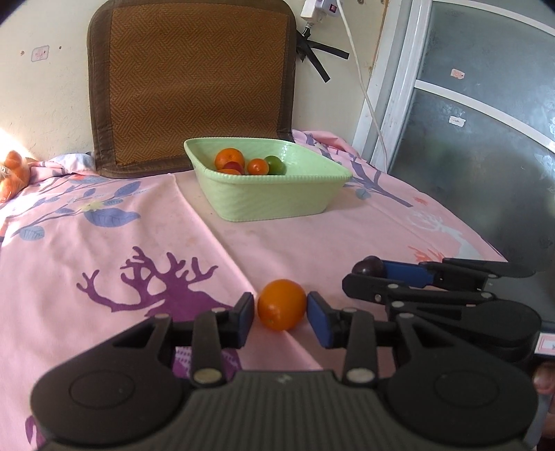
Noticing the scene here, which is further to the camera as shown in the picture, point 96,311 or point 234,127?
point 234,127

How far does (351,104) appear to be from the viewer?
0.608m

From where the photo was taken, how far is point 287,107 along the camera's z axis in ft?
1.605

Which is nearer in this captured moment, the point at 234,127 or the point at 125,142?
the point at 125,142

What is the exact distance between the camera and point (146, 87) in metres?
0.324

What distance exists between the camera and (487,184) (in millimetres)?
432

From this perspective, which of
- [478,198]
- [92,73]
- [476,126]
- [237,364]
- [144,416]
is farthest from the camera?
[478,198]

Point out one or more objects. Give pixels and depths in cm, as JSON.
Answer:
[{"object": "orange", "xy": [282, 304], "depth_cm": 14.2}, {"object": "brown woven mat", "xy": [190, 83], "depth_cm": 36.0}, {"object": "plum", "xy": [368, 265], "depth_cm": 19.7}, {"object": "light green basket", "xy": [263, 201], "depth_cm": 24.4}]

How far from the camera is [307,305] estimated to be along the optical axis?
0.146 meters

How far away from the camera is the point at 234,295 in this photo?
174 mm

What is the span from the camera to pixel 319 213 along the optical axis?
0.993ft

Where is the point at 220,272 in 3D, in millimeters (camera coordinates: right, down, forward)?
(-48, 25, 190)

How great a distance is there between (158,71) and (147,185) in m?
0.209

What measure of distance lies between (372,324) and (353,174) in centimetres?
43.7

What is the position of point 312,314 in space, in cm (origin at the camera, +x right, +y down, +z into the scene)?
(1.5, 4.0, 13.3)

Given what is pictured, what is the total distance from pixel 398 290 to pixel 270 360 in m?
0.088

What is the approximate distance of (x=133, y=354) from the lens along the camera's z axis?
2.42 inches

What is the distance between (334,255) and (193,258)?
0.412 feet
